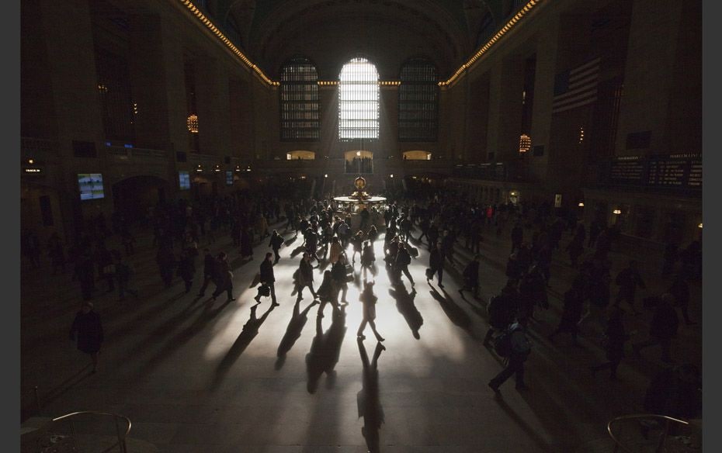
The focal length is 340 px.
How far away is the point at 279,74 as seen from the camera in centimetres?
4572

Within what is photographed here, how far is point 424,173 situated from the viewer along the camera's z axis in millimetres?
39812

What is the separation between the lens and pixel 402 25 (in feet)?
144

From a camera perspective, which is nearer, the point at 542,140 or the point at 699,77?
the point at 699,77

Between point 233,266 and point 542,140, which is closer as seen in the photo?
point 233,266

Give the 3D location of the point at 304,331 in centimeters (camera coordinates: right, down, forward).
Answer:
(-111, 207, 670)

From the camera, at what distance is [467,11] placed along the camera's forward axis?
105 feet

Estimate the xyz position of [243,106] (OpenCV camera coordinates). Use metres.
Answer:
(-12.65, -12.90, 36.69)

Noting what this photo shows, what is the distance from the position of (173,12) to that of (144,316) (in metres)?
21.6

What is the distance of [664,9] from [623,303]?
43.7 ft

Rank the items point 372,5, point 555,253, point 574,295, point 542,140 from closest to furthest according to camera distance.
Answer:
point 574,295 → point 555,253 → point 542,140 → point 372,5

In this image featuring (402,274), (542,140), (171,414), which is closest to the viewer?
(171,414)

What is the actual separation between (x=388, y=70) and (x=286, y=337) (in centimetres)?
4570

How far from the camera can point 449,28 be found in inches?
1423

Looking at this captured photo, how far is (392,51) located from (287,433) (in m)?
48.5

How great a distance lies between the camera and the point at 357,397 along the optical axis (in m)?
4.73

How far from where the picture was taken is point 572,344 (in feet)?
20.0

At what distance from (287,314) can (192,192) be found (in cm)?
1932

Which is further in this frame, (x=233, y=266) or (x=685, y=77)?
(x=685, y=77)

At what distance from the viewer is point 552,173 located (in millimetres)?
20578

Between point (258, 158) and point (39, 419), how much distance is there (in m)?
37.9

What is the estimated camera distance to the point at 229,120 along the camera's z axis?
31375mm

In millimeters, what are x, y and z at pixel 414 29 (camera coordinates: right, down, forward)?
(6833, -25021, 43188)
